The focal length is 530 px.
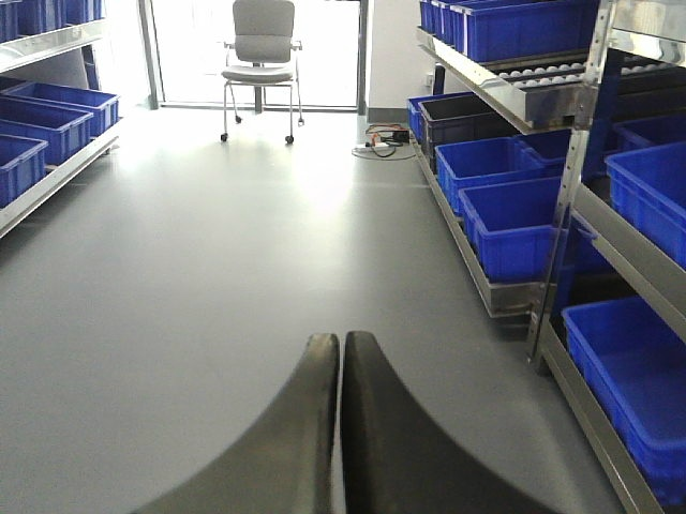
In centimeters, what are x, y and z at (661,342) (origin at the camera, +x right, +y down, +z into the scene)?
(80.4, 25.7, 133.9)

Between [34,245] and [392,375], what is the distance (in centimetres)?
248.8

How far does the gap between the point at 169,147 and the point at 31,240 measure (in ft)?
4.436

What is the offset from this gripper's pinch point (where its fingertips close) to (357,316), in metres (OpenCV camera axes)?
(0.051, 0.225, 1.634)

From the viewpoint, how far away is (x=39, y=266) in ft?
6.775

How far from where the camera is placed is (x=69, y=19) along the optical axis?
2502mm

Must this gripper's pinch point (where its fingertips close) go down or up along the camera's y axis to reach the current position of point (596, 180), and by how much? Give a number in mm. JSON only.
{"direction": "up", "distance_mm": 172}

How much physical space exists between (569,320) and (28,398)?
4.598 feet

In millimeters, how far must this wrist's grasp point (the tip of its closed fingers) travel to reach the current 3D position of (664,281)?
983

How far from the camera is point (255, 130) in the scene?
12.516 ft

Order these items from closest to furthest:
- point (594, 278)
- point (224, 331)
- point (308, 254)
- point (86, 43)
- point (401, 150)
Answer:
point (594, 278)
point (224, 331)
point (308, 254)
point (86, 43)
point (401, 150)

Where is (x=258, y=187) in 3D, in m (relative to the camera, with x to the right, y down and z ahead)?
(-0.443, -0.278, 2.812)

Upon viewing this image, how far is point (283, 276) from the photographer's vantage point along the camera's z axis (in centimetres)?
198.4

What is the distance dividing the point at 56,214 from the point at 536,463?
7.495 feet

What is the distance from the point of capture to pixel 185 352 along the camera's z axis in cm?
158.4

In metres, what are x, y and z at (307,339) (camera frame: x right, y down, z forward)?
(-0.109, 0.312, 1.644)

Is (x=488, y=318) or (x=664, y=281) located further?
(x=488, y=318)

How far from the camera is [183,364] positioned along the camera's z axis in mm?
1540

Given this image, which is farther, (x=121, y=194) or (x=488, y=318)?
(x=121, y=194)

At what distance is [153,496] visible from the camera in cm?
115.3

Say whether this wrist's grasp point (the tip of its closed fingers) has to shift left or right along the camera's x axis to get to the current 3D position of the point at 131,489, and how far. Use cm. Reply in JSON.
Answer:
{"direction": "left", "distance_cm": 46.0}

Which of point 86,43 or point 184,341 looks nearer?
point 184,341

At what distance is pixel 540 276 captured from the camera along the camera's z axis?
1.535 meters

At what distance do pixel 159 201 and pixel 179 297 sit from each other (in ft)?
3.068

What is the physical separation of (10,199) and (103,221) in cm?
46.5

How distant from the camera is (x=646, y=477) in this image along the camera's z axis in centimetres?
98.7

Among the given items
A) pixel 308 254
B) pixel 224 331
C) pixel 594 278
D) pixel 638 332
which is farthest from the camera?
pixel 308 254
